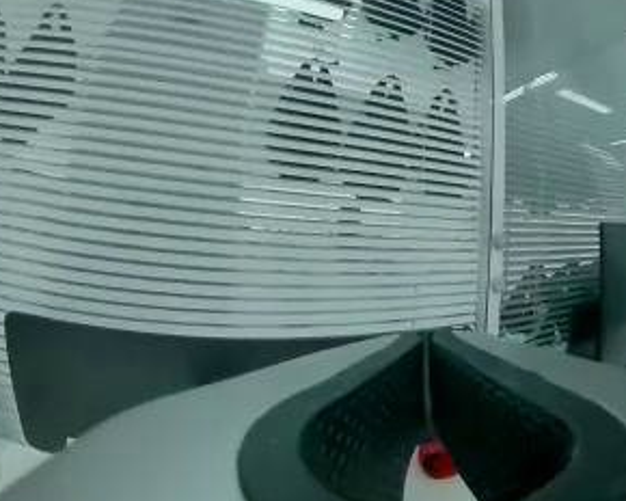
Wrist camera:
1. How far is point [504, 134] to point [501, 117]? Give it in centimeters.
Roughly 4 cm in a straight line.
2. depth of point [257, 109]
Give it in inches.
Maybe 22 in.
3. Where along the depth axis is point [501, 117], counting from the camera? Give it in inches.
That's 23 in.
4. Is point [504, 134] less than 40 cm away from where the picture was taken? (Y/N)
N
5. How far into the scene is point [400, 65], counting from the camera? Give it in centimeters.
Approximately 58 cm.
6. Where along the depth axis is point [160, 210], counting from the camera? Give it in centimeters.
It's about 55 cm away.
